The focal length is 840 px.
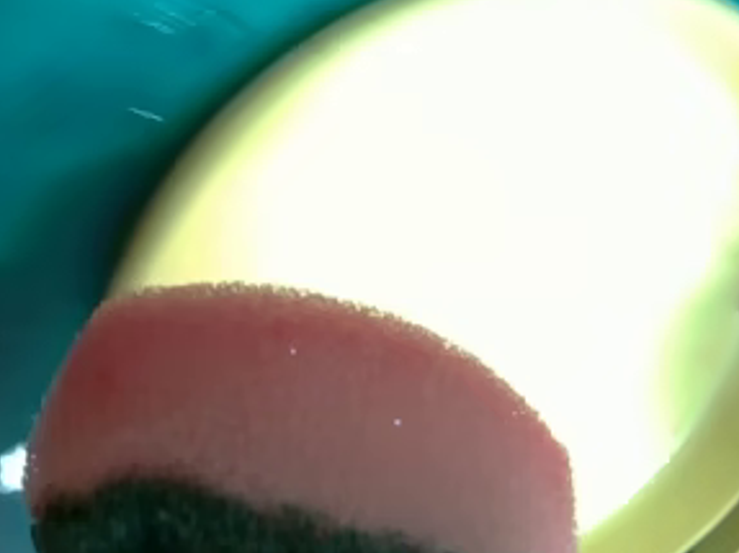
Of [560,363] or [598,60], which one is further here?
[560,363]

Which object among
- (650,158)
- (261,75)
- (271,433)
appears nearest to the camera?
(271,433)

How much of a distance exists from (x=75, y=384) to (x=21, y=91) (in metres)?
0.104

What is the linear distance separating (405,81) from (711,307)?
10.8 centimetres

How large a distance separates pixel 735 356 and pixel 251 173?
145 millimetres

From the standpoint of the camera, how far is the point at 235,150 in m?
0.172

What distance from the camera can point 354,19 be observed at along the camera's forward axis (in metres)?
0.173

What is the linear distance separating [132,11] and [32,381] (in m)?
0.084

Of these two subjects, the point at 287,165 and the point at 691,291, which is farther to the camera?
the point at 691,291

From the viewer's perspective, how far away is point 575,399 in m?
0.230

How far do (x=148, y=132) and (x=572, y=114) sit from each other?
0.091 meters

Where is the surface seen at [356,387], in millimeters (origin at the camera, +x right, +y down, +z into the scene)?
(-1, 9, 69)

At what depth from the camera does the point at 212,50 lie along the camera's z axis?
0.549 ft

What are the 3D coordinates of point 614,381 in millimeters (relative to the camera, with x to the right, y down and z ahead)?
(64, 29, 231)

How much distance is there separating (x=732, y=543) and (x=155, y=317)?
0.790 ft

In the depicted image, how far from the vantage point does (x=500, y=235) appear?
200mm

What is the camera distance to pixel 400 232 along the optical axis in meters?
0.190

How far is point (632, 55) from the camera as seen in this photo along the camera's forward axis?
18.9cm

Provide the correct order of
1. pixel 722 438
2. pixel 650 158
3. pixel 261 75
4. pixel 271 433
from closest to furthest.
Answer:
pixel 271 433
pixel 261 75
pixel 650 158
pixel 722 438

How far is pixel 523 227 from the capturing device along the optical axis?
201 mm

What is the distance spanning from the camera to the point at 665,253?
0.711 ft

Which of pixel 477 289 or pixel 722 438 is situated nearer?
pixel 477 289

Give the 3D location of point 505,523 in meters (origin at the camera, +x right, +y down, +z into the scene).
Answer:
(0.011, 0.021, 0.071)
